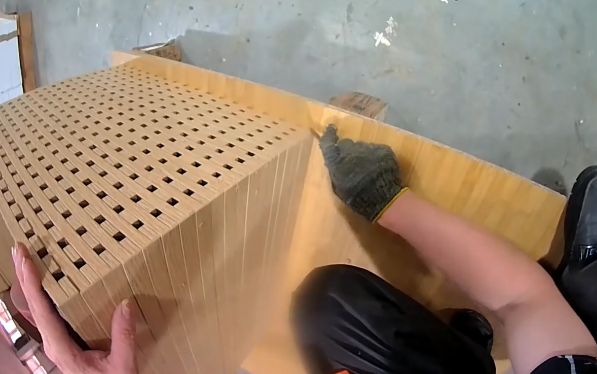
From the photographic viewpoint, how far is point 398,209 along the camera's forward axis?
37.6cm

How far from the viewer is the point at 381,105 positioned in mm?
508

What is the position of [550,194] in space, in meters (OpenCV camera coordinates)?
(0.364, 0.019, 0.342)

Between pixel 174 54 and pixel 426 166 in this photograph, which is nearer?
pixel 426 166

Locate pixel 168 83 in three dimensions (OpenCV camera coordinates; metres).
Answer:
(-0.257, -0.200, 0.549)

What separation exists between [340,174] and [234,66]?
0.414 metres

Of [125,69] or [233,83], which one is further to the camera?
[125,69]

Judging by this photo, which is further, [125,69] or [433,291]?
[125,69]

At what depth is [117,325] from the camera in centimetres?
20.5

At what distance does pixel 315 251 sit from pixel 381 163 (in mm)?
259

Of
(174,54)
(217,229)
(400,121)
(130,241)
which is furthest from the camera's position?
(174,54)

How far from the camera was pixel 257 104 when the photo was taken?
50.2cm

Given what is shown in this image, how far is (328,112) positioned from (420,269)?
1.011 feet

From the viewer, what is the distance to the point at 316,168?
1.671 ft

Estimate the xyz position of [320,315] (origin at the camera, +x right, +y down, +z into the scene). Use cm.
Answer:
(2.4, 14.0, 31.9)

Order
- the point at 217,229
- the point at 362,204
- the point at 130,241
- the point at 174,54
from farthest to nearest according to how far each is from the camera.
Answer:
the point at 174,54
the point at 362,204
the point at 217,229
the point at 130,241

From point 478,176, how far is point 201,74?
496mm

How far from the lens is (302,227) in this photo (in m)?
0.577

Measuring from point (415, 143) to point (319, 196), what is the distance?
0.188m

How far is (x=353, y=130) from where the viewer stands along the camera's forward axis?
0.440 meters

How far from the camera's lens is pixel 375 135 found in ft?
1.415

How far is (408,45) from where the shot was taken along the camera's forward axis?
1.537 ft

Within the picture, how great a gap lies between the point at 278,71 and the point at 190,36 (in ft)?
0.863
